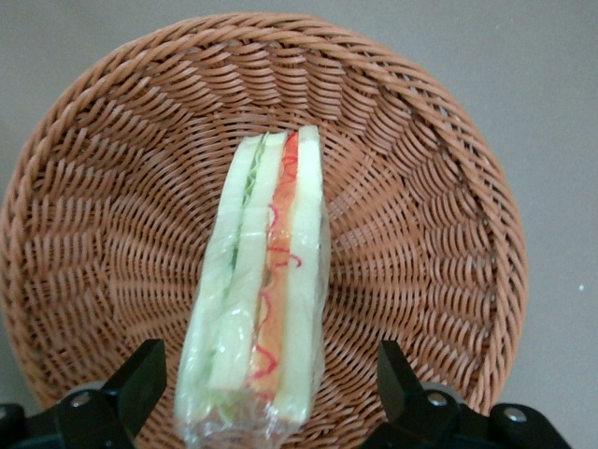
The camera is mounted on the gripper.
- Tell me if point (298, 144) is beyond 15 cm from the camera.
= Yes
- Where along the depth axis is the sandwich, counting from the camera? Measure in centimetres. Leave out the unit.
= 14.6
- At which pixel can you see the basket, and how far away, in centimetres?
= (420, 215), 22.6 cm
- Need depth of point (477, 351) from the camera. Measure in centimetres. Leave out the unit.
= 19.8
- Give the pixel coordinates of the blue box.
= Not in view
